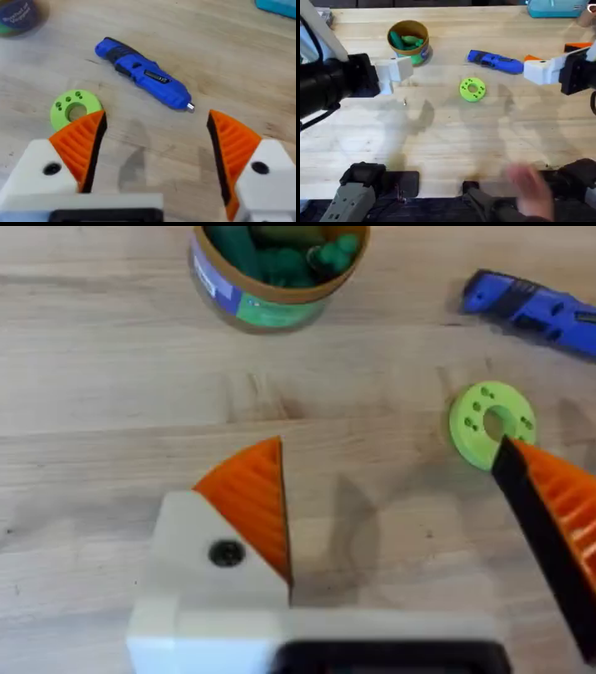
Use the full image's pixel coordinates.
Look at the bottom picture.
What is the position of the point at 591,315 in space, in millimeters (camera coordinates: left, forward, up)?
(-287, 455, 132)

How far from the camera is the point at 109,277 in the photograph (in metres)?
0.367

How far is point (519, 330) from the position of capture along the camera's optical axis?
0.483 meters

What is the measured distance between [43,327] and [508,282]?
41.7 centimetres

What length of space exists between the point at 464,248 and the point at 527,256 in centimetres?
8.6

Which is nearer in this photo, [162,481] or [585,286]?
[162,481]

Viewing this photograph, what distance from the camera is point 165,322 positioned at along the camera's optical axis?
378mm

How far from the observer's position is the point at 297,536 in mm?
376

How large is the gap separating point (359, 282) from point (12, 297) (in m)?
0.296

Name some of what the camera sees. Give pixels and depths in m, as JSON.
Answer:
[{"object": "disc", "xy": [492, 422], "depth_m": 0.441}, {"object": "screwdriver", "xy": [554, 317], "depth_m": 0.455}, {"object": "bucket", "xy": [276, 276], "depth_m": 0.380}]

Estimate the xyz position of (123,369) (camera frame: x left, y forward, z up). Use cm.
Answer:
(14.2, 36.4, 6.5)

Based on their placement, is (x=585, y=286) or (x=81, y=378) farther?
(x=585, y=286)

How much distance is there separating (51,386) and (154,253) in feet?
0.459

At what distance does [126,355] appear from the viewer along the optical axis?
0.366 meters

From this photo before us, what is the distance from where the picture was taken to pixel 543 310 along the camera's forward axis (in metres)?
0.453

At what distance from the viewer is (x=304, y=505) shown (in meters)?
0.381

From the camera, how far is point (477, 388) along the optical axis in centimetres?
43.1
